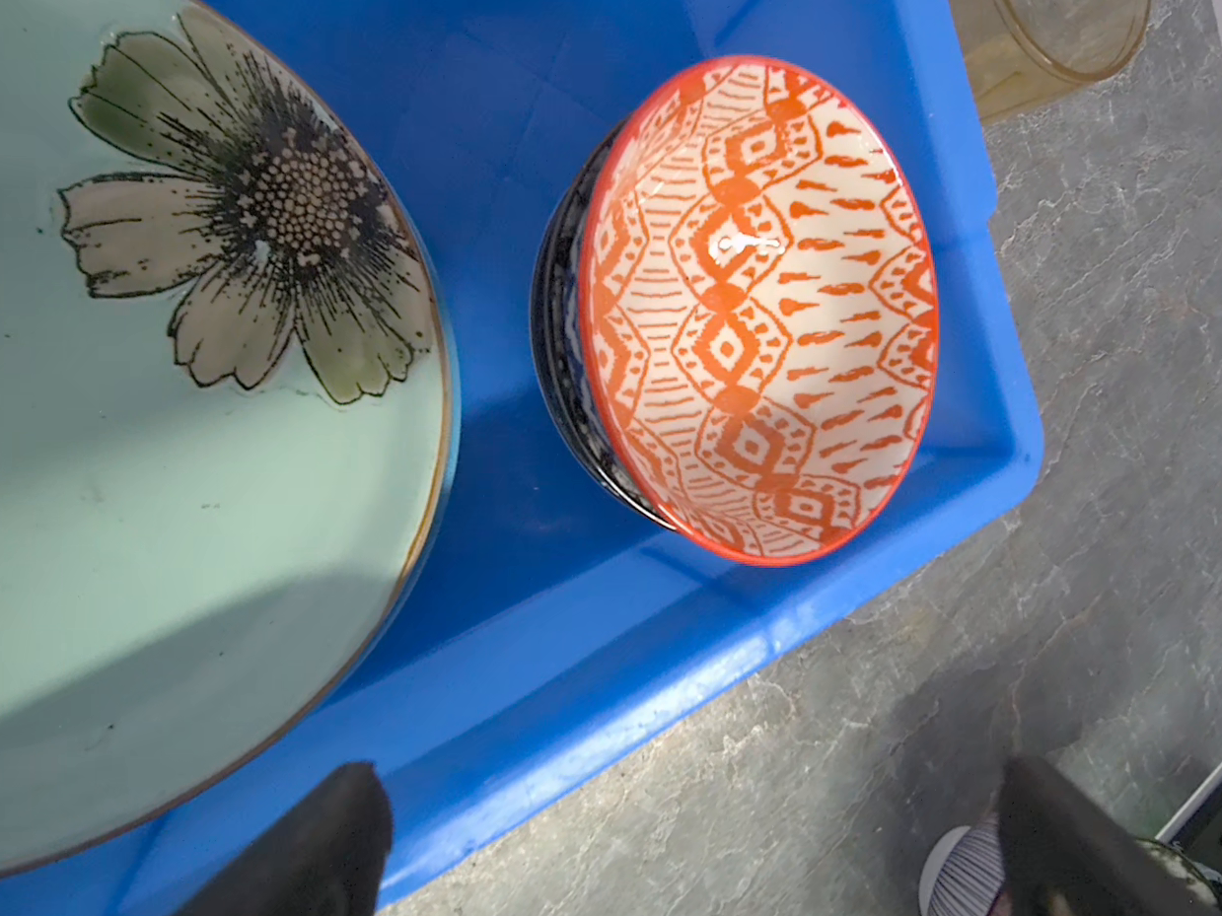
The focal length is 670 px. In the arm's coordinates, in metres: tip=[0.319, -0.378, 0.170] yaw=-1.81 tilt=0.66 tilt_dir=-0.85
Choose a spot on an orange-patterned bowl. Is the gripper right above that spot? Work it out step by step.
Orange-patterned bowl: at (753, 314)
Where the gripper would land: (498, 609)
Gap right in the picture ~ 0.072 m
Gap up in the picture ~ 0.092 m
Picture right, in the arm's axes = (cos(yaw), sin(yaw)) = (cos(-1.81), sin(-1.81)) = (-0.237, -0.972)
Picture up, in the arm's axes = (-sin(yaw), cos(yaw)) = (0.972, -0.237)
Move = gap right * picture right + gap up * picture up = 0.072 * (-0.237, -0.972) + 0.092 * (0.972, -0.237) = (0.072, -0.092) m
Target = tip + move = (0.319, -0.378) + (0.072, -0.092) = (0.391, -0.470) m
Length of the move = sqrt(0.072**2 + (-0.092)**2) = 0.117 m
Lined up (within 0.02 m)? 0.117 >= 0.02, so no
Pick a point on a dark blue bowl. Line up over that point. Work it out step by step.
Dark blue bowl: at (556, 323)
Where the gripper would land: (498, 609)
Gap right in the picture ~ -0.001 m
Gap up in the picture ~ 0.076 m
Picture right, in the arm's axes = (cos(yaw), sin(yaw)) = (cos(-1.81), sin(-1.81)) = (-0.237, -0.972)
Picture up, in the arm's axes = (-sin(yaw), cos(yaw)) = (0.972, -0.237)
Move = gap right * picture right + gap up * picture up = -0.001 * (-0.237, -0.972) + 0.076 * (0.972, -0.237) = (0.074, -0.017) m
Target = tip + move = (0.319, -0.378) + (0.074, -0.017) = (0.393, -0.395) m
Length of the move = sqrt(0.074**2 + (-0.017)**2) = 0.076 m
Lined up before the move (within 0.02 m)? 0.076 >= 0.02, so no
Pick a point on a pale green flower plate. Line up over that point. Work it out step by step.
Pale green flower plate: at (29, 304)
Where the gripper would land: (498, 609)
Gap right in the picture ~ -0.115 m
Gap up in the picture ~ 0.081 m
Picture right, in the arm's axes = (cos(yaw), sin(yaw)) = (cos(-1.81), sin(-1.81)) = (-0.237, -0.972)
Picture up, in the arm's axes = (-sin(yaw), cos(yaw)) = (0.972, -0.237)
Move = gap right * picture right + gap up * picture up = -0.115 * (-0.237, -0.972) + 0.081 * (0.972, -0.237) = (0.106, 0.093) m
Target = tip + move = (0.319, -0.378) + (0.106, 0.093) = (0.425, -0.285) m
Length of the move = sqrt(0.106**2 + 0.093**2) = 0.141 m
Lined up before the move (within 0.02 m)? 0.141 >= 0.02, so no
